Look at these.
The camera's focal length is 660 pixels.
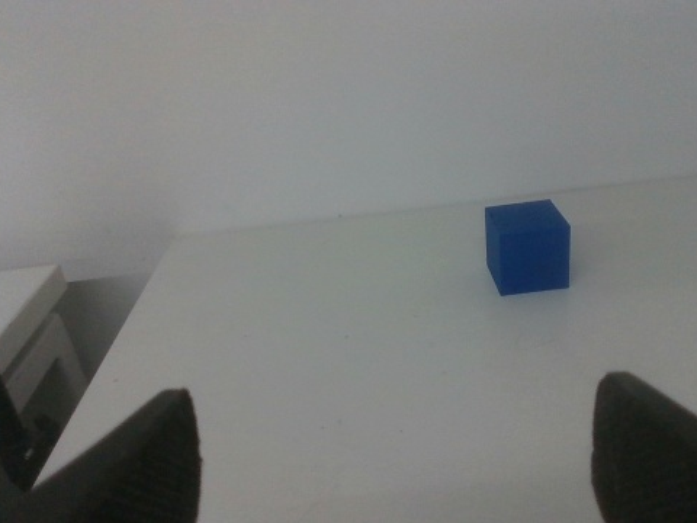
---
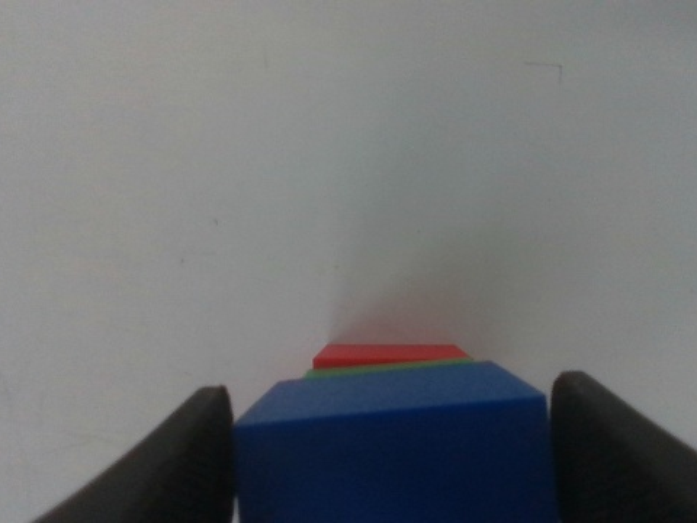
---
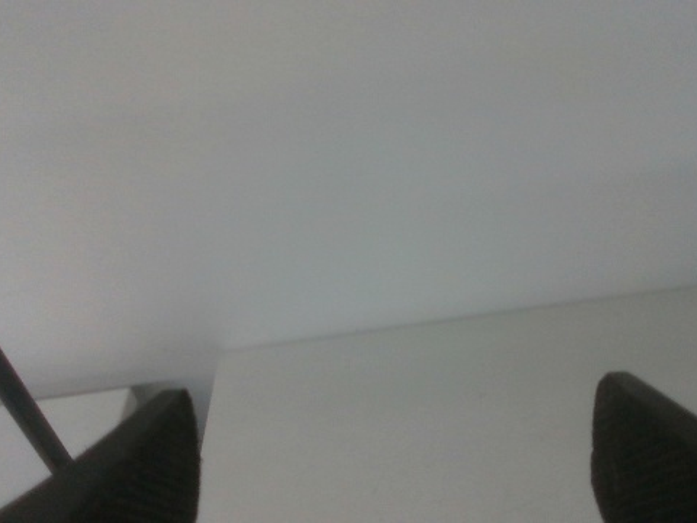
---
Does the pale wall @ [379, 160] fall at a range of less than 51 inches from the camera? Yes.
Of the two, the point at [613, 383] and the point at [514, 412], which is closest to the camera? The point at [613, 383].
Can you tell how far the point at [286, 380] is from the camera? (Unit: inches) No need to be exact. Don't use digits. Thirty inches.
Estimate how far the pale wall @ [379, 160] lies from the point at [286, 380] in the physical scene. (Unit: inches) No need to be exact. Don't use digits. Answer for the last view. Eleven inches.
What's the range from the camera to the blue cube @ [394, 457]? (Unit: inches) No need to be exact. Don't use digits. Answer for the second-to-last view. Four inches.
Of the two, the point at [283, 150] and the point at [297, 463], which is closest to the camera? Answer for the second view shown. The point at [297, 463].
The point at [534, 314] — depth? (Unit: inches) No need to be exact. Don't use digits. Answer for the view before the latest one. Ten inches.
